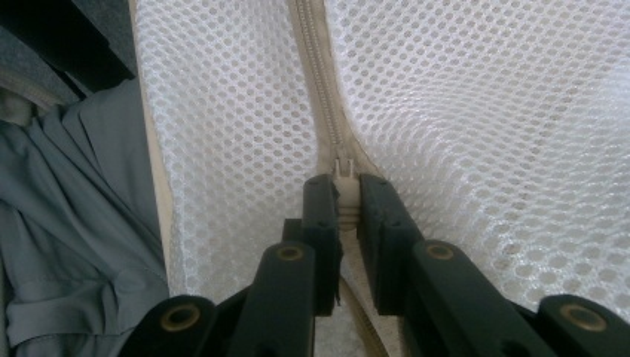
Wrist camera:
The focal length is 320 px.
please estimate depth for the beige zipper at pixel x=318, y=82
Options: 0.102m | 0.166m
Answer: 0.102m
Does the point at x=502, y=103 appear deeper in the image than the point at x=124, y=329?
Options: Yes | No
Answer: No
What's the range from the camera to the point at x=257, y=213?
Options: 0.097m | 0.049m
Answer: 0.097m
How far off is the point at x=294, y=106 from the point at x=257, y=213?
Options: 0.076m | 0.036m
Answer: 0.036m
